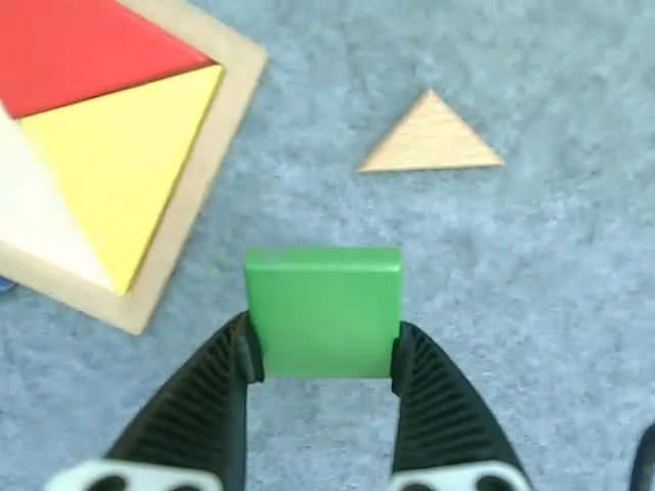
camera to the yellow triangle at column 124, row 165 distance pls
=> around 150 mm
I need to know which is nearer the camera, the green square at column 322, row 308 or the red triangle at column 83, row 52.
=> the green square
Q: distance between the yellow triangle at column 124, row 165 and the red triangle at column 83, row 52?
=> around 34 mm
Where along the depth axis is the wooden tray at column 233, row 102, counting from the camera?
=> around 141 mm
What's nearer the camera in this picture, the spot at pixel column 569, row 284 or the spot at pixel column 351, row 67?
=> the spot at pixel column 351, row 67
Is the plain wooden triangle at column 430, row 138 further back in the scene than the spot at pixel column 124, row 400?
=> no
Checking: how far is the spot at pixel column 85, row 27 from my camera right now?
=> around 132 mm
